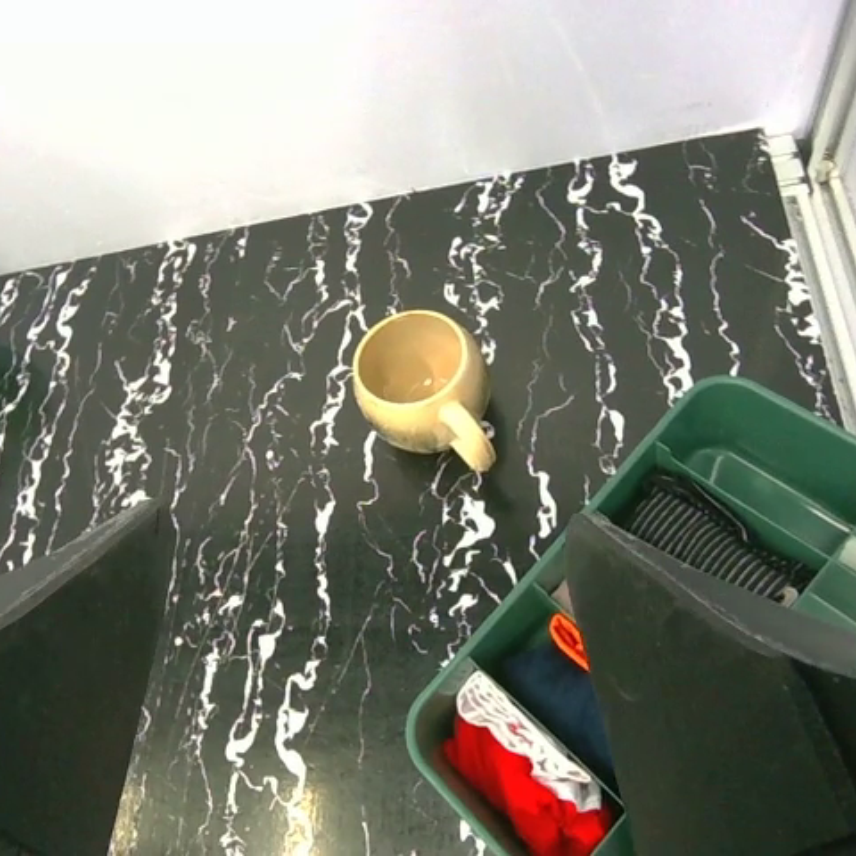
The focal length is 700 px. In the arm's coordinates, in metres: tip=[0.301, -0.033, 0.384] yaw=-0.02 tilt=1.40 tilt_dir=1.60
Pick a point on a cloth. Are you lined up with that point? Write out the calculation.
Cloth: pixel (518, 767)
Where the gripper would land if it went straight down: (524, 717)
Offset right in the image: about -0.007 m
Offset up in the image: about -0.025 m
Image right, in the arm's axes = (cos(yaw), sin(yaw)) = (cos(-0.02), sin(-0.02)) = (1.000, -0.020)
Image up, in the arm's axes = (-sin(yaw), cos(yaw)) = (0.020, 1.000)
Move = offset right * image right + offset up * image up = -0.007 * (1.000, -0.020) + (-0.025) * (0.020, 1.000) = (-0.007, -0.025) m
New position = tip + move = (0.301, -0.033) + (-0.007, -0.025) = (0.294, -0.058) m
Distance to move = sqrt((-0.007)^2 + (-0.025)^2) = 0.026 m
Lined up (within 0.02 m)? 0.026 >= 0.02, so no
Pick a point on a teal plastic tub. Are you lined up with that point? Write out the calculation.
Teal plastic tub: pixel (823, 498)
Where the gripper would land if it went straight down: (524, 717)
Offset right in the image: about 0.200 m
Offset up in the image: about 0.126 m
Image right, in the arm's axes = (cos(yaw), sin(yaw)) = (cos(-0.02), sin(-0.02)) = (1.000, -0.020)
Image up, in the arm's axes = (-sin(yaw), cos(yaw)) = (0.020, 1.000)
Move = offset right * image right + offset up * image up = 0.200 * (1.000, -0.020) + 0.126 * (0.020, 1.000) = (0.203, 0.122) m
New position = tip + move = (0.301, -0.033) + (0.203, 0.122) = (0.504, 0.089) m
Distance to move = sqrt(0.203^2 + 0.122^2) = 0.237 m
Lined up (within 0.02 m)? 0.237 >= 0.02, so no
